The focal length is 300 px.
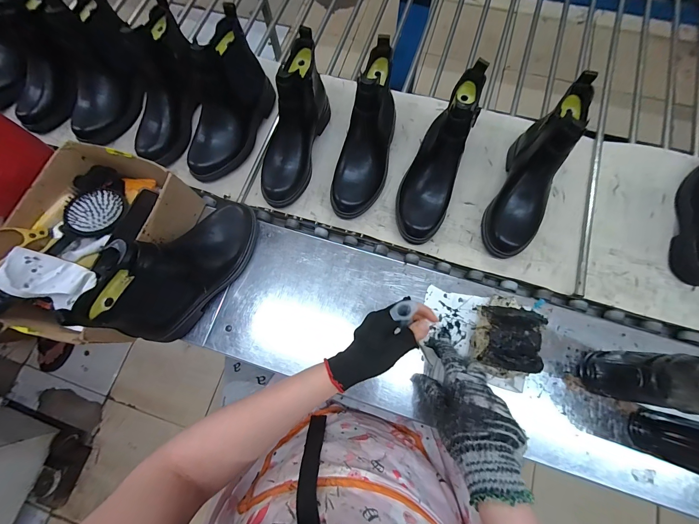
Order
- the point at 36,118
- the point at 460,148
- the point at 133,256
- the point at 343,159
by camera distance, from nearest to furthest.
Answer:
the point at 133,256 < the point at 460,148 < the point at 343,159 < the point at 36,118

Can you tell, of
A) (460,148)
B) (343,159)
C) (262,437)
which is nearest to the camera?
(262,437)

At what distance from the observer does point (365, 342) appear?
37.9cm

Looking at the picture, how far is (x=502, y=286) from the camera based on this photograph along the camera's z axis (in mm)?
529

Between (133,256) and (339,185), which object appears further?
(339,185)

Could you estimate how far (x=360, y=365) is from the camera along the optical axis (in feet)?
1.218

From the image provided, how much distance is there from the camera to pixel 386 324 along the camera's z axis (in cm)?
37.9

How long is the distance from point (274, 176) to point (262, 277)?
18.6 centimetres

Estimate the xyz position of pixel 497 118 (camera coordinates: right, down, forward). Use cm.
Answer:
(29.8, -28.7, 61.1)

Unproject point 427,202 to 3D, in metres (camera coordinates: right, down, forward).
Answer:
(0.133, -0.101, 0.515)

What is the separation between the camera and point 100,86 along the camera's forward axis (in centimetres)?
59.7

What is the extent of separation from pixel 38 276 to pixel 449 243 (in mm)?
627

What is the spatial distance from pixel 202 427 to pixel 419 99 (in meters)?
0.672

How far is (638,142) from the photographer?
0.592 meters

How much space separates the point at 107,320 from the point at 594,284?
0.737 meters

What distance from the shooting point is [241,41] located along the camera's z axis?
1.729 ft

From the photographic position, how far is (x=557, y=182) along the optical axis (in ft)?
1.901

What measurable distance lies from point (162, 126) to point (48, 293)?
1.118ft

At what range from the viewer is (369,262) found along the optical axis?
0.515m

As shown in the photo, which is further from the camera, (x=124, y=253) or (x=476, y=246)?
(x=476, y=246)

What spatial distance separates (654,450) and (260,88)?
2.758 ft

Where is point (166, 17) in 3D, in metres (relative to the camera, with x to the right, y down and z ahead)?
(-0.315, -0.421, 0.525)
